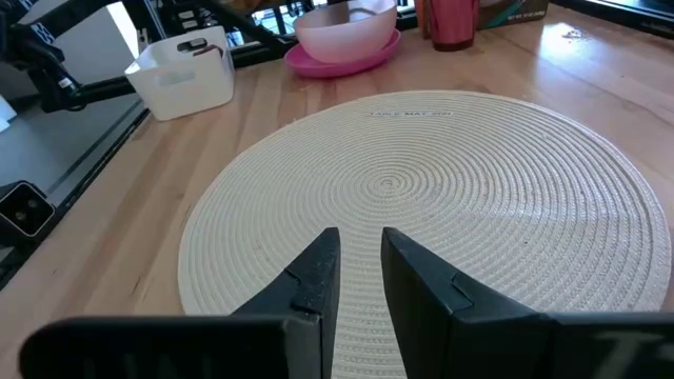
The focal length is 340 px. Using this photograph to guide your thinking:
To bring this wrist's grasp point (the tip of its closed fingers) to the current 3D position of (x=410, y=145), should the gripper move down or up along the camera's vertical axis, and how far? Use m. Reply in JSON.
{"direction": "up", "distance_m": 0.063}

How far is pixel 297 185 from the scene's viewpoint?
32.3 centimetres

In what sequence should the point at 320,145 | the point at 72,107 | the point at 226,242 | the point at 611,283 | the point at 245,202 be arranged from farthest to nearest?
1. the point at 72,107
2. the point at 320,145
3. the point at 245,202
4. the point at 226,242
5. the point at 611,283

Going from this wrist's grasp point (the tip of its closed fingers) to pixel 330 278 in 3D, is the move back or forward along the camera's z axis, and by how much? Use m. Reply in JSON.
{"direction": "back", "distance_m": 0.037}

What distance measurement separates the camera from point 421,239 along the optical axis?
245mm

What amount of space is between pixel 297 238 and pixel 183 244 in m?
0.101

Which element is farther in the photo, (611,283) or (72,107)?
(72,107)

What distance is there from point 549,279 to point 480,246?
0.140 ft

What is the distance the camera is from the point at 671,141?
0.273 metres

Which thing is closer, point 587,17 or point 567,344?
point 567,344

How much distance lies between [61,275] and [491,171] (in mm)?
376

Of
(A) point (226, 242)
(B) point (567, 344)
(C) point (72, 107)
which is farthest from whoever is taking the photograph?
(C) point (72, 107)

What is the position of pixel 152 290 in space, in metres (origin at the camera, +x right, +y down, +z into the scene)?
(-0.139, 0.075, 0.258)

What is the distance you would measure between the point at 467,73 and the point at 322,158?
9.57 inches

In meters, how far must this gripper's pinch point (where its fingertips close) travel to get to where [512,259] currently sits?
0.149

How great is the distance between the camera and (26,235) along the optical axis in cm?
33.0

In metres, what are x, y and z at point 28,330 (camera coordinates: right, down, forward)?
(-0.226, 0.102, 0.250)

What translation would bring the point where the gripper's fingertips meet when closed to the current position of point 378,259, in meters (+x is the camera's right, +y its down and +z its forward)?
(0.019, 0.029, 0.129)

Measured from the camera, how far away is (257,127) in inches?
17.34

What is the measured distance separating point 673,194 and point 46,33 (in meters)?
0.978

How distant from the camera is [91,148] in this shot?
0.508m

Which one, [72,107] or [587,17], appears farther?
[72,107]

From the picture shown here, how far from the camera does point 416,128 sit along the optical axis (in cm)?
36.2

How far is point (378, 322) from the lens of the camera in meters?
0.201

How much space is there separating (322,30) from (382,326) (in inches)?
16.43

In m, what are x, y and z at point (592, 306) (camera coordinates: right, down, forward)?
(0.139, 0.063, 0.184)

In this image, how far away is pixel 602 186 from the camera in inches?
9.77
